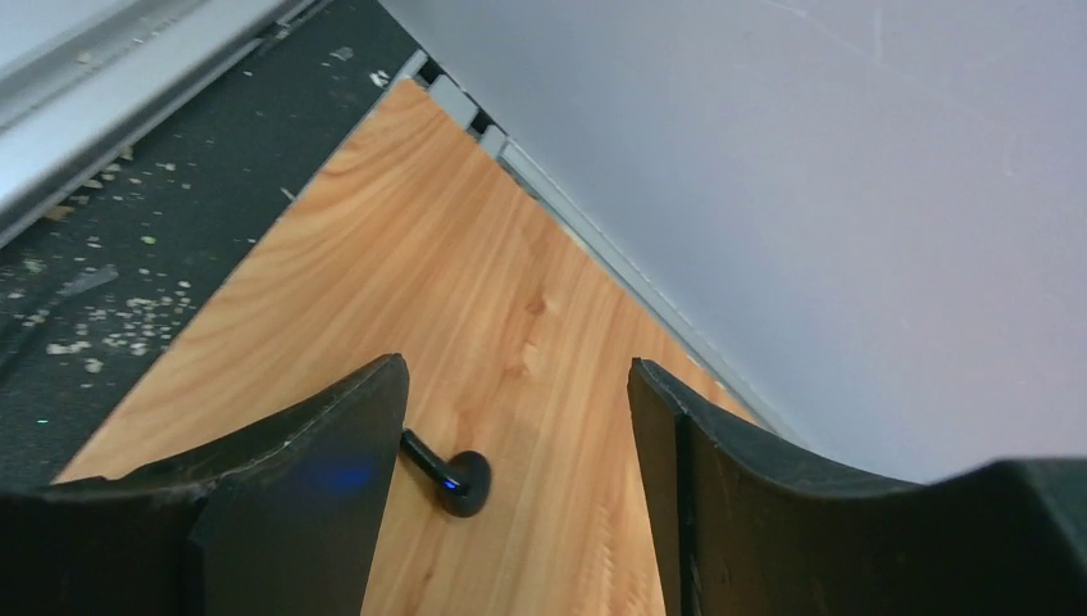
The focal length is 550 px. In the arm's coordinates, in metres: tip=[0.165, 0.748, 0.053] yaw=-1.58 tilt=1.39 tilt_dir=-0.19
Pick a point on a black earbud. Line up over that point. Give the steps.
Black earbud: pixel (458, 475)
Spot straight below the gripper: (445, 394)
Offset right in the picture ≈ 0.003 m
Offset up in the picture ≈ -0.024 m
Picture right, in the arm's axes = (cos(yaw), sin(yaw)) = (cos(-1.58), sin(-1.58)) = (-0.009, -1.000)
Picture up, in the arm's axes = (-sin(yaw), cos(yaw)) = (1.000, -0.009)
Move = offset right * picture right + offset up * picture up = 0.003 * (-0.009, -1.000) + (-0.024) * (1.000, -0.009) = (-0.024, -0.003) m
New position = tip + move = (0.165, 0.748) + (-0.024, -0.003) = (0.141, 0.745) m
Length of the move = sqrt((-0.024)^2 + (-0.003)^2) = 0.024 m
Lined up before moving (within 0.02 m)? 0.024 >= 0.02, so no
